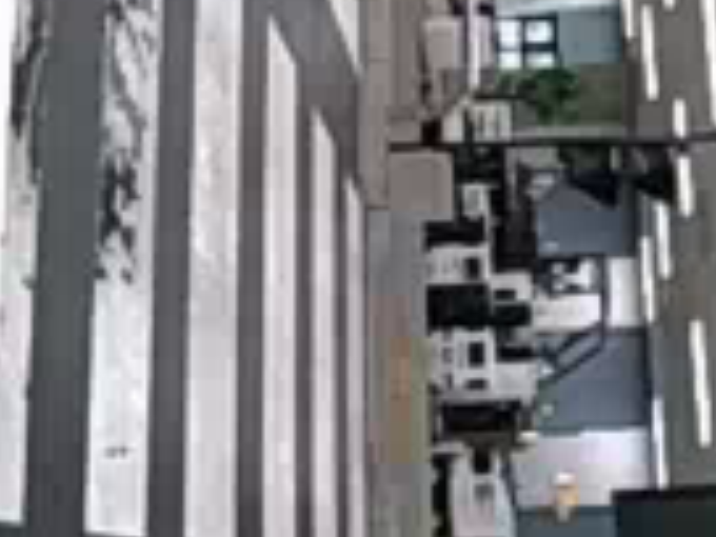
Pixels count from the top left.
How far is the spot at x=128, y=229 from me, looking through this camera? 3.079 m
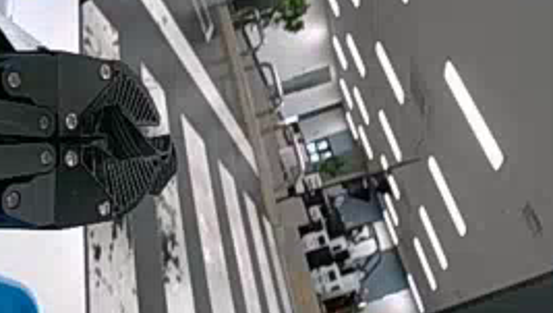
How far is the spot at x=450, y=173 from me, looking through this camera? 5.958 m
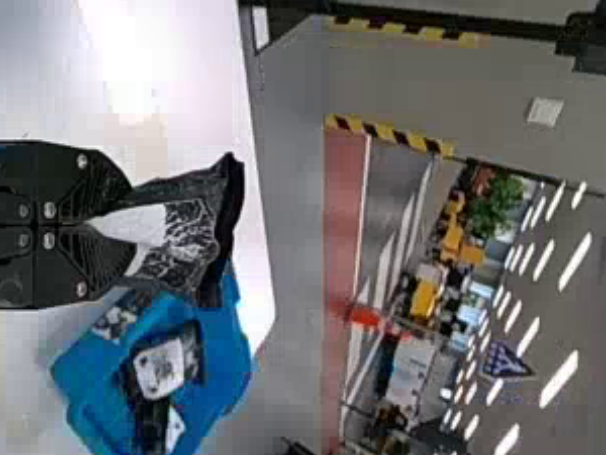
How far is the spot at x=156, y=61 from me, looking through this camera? 0.414 m
